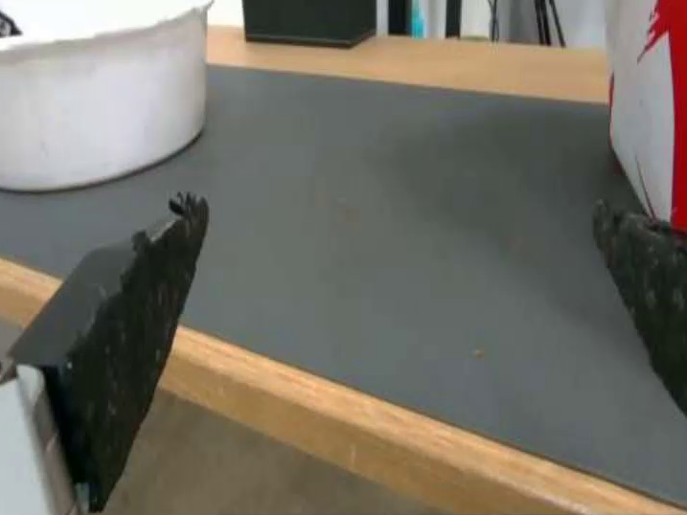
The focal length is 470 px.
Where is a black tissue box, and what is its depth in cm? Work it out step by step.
Position in the image: (321, 5)
Opposite edges: (243, 5), (376, 3)
Size in the image = sqrt((376 - 243)^2 + (5 - 3)^2) = 133 px
Real size ≈ 22.6 cm
Depth = focal length * real size / size in the image = 470 * 22.6 / 133 = 79.9 cm
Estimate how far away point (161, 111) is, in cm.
40.2
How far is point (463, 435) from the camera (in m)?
0.204
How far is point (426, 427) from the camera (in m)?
0.208
